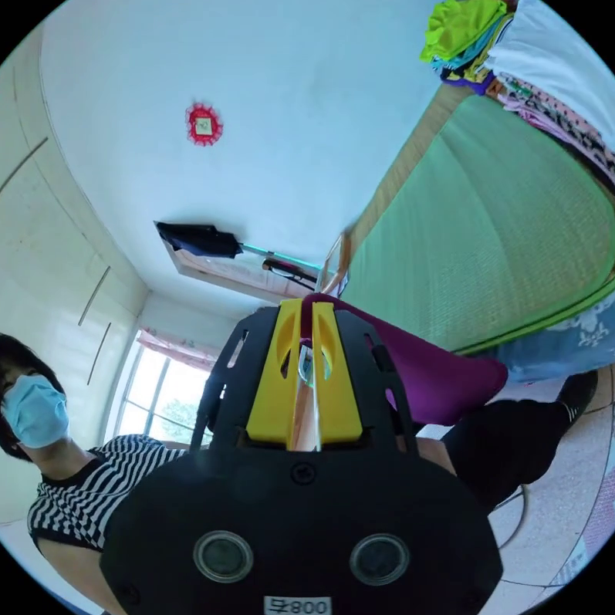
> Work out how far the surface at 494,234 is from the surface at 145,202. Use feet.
Approximately 9.5 feet
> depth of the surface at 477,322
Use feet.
Approximately 1.5 feet
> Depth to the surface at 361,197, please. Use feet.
Approximately 5.0 feet
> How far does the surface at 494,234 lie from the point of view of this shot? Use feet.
Approximately 1.4 feet
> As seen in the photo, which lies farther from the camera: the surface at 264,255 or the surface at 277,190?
The surface at 264,255
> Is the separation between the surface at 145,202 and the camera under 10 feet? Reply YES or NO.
YES
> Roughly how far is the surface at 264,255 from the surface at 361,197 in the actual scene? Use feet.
Approximately 4.2 feet
